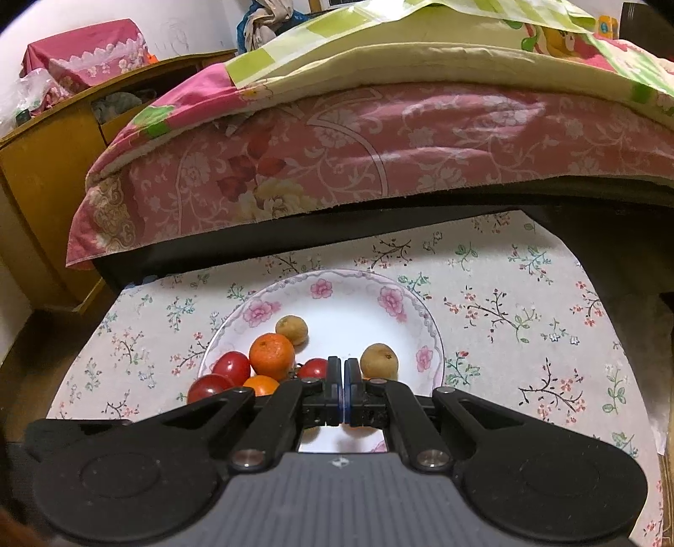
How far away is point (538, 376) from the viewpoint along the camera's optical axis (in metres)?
0.196

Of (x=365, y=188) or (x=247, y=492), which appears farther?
(x=365, y=188)

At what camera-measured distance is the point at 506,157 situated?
0.808 ft

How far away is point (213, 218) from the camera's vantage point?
13.11 inches

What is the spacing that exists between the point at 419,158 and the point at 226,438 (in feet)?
0.891

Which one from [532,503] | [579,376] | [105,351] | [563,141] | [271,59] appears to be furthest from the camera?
[105,351]

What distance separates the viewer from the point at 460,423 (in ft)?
0.226

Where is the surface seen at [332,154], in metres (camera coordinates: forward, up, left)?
(0.282, 0.133, 0.007)

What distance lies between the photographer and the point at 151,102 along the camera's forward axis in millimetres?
792

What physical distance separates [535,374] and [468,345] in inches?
2.37

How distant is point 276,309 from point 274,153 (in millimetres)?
155

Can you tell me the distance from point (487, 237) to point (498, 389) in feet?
0.523

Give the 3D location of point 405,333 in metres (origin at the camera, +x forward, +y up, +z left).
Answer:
(0.235, -0.031, -0.050)

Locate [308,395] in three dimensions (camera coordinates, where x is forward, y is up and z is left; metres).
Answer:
(0.101, -0.034, 0.011)

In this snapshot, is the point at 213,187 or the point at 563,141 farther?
the point at 213,187

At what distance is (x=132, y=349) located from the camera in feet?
0.996

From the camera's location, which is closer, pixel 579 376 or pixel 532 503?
pixel 532 503

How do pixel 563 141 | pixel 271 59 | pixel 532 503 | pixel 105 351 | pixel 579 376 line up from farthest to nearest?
pixel 105 351 > pixel 271 59 > pixel 563 141 > pixel 579 376 > pixel 532 503

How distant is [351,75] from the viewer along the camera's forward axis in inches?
9.65

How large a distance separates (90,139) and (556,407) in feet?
3.636

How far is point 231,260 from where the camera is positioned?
373 mm

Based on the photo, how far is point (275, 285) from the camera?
279 mm

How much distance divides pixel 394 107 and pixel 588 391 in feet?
0.958
